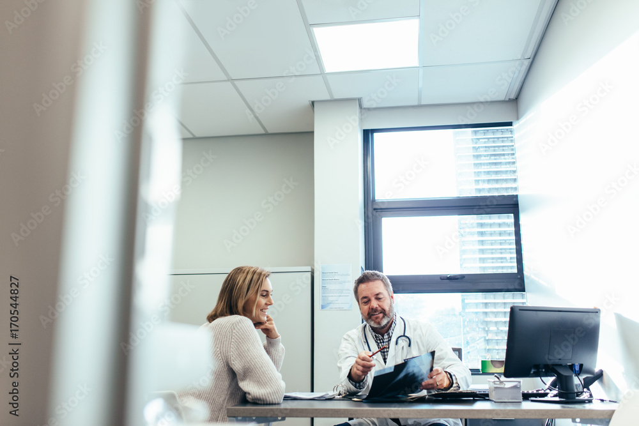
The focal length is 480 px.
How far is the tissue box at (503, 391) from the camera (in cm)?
166.5
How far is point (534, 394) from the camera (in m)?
1.88
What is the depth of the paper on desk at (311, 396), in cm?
185.5
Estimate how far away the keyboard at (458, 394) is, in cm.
174.5
